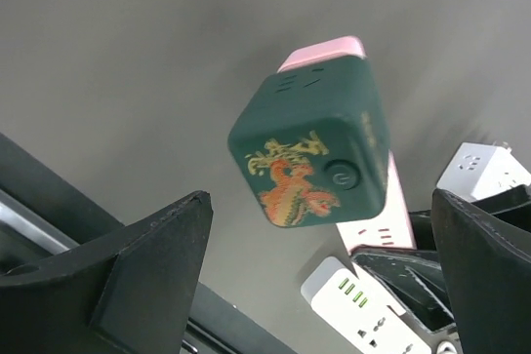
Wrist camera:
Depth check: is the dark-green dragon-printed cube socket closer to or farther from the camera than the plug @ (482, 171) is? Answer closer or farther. closer
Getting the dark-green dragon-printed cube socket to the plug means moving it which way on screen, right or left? right
